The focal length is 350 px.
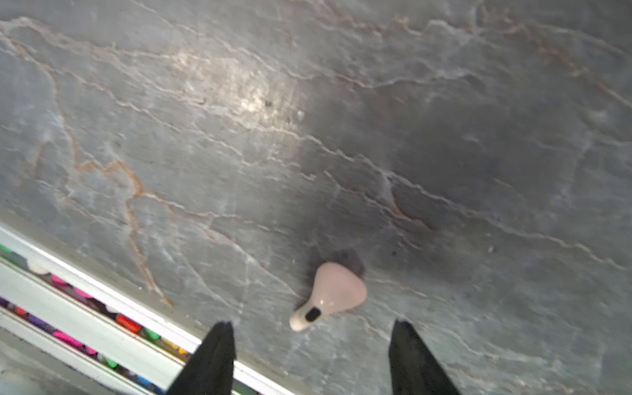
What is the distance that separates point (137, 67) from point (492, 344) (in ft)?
0.453

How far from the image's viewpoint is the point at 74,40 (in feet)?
0.322

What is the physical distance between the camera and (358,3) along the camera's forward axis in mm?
81

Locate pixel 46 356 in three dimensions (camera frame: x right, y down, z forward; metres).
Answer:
(-0.128, 0.069, 0.177)

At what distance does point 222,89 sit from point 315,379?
4.28 inches

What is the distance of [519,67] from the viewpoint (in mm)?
82

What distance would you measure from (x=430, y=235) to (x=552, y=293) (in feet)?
0.128

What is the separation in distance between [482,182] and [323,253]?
0.052 meters

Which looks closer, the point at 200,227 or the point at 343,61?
the point at 343,61

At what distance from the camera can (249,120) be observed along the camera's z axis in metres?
0.101

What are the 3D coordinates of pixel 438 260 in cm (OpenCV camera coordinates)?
(3.7, 1.7, 11.2)

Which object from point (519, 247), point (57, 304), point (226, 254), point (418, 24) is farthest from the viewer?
point (57, 304)

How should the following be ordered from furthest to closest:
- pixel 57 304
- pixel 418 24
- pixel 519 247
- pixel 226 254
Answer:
pixel 57 304 > pixel 226 254 > pixel 519 247 > pixel 418 24

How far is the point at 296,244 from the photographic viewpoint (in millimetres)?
118

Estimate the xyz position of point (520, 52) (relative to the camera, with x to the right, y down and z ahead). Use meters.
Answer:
(0.049, -0.033, 0.080)

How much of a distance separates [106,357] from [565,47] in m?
0.208

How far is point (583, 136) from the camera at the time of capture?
0.287ft

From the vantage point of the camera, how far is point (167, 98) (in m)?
0.102

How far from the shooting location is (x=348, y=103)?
0.093 metres

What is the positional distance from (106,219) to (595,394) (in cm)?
17.4

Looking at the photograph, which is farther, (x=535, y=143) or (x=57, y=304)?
(x=57, y=304)

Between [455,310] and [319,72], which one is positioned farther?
[455,310]

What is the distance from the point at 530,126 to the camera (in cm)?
8.8
